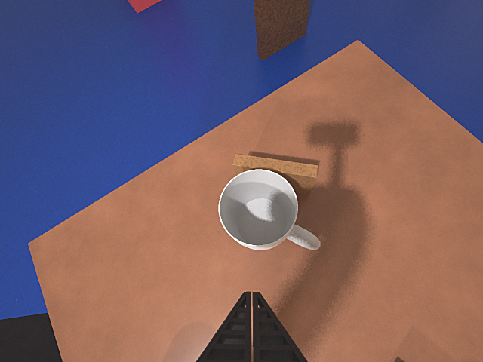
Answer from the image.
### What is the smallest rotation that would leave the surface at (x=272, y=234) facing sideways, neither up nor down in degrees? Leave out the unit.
90

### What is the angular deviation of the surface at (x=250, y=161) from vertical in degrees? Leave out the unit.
90

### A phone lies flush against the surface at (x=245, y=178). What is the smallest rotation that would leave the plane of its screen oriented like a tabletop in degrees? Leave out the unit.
89

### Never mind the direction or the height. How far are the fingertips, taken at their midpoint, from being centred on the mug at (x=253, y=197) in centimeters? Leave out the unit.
7.7

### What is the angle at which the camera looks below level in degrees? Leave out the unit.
68

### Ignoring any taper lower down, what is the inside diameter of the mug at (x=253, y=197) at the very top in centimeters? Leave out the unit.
7.8

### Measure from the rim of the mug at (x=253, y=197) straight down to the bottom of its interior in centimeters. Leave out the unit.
8.0

